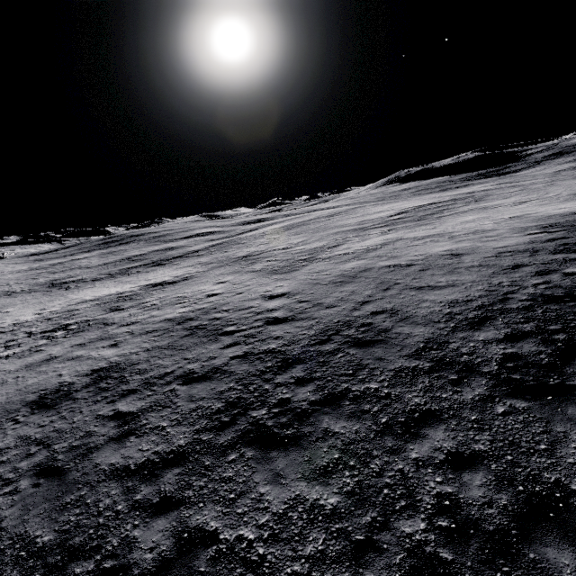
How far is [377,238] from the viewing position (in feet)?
71.2

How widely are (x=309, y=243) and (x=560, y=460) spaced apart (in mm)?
24258

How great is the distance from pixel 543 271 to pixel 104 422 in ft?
50.3

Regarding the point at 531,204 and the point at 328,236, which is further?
the point at 328,236

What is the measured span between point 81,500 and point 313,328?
782 centimetres

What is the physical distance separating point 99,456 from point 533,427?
9905mm

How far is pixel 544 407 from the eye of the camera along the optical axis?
575 centimetres

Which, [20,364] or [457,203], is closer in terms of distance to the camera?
[20,364]

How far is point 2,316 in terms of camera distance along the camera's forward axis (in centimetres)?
2861

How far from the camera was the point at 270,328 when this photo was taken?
39.1 feet

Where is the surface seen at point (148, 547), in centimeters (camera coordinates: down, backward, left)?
(474, -526, 256)

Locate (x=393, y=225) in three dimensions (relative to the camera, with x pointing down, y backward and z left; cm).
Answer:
(-562, -2588, -950)

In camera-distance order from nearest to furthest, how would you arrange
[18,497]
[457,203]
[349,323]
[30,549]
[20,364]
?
[30,549]
[18,497]
[349,323]
[20,364]
[457,203]

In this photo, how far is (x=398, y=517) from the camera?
4.75 meters

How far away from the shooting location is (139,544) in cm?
533

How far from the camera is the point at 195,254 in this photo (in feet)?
141

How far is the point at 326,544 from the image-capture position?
465 cm

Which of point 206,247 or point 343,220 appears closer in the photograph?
point 343,220

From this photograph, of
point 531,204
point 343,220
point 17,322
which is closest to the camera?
point 531,204

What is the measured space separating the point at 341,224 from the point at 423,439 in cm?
3191

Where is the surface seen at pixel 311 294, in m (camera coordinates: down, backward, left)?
(0.33, -14.11, -1.17)

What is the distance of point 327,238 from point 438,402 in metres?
22.5

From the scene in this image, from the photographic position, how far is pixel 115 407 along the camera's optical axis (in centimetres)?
931
